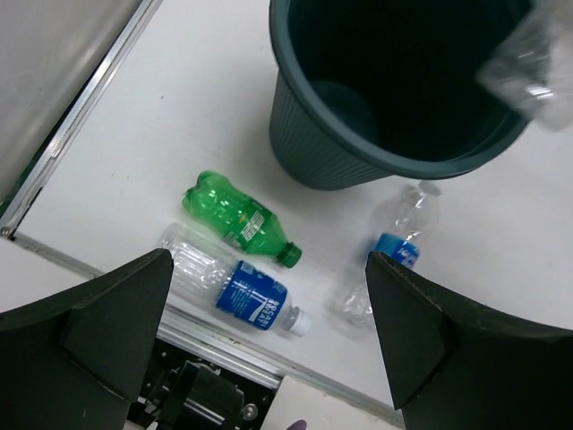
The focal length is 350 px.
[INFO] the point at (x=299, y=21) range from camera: 0.315 metres
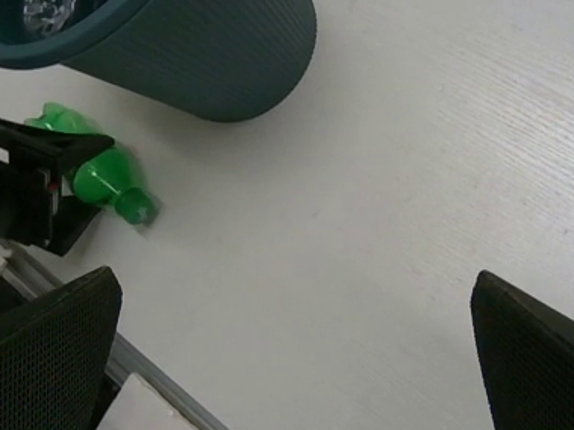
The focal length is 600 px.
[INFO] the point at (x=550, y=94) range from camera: 0.458 metres
